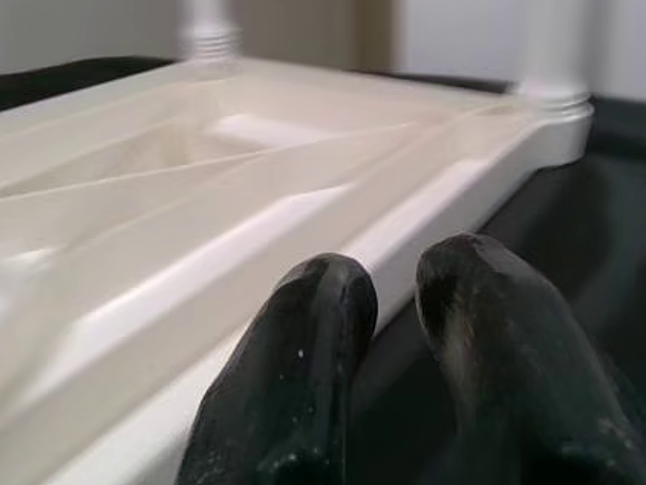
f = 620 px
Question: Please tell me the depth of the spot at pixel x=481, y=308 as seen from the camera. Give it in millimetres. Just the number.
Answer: 77

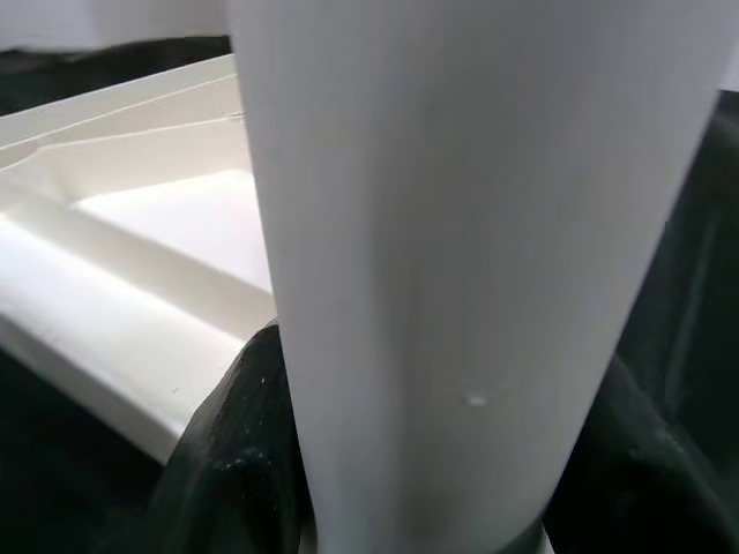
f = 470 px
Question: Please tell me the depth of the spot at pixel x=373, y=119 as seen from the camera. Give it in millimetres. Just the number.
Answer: 48

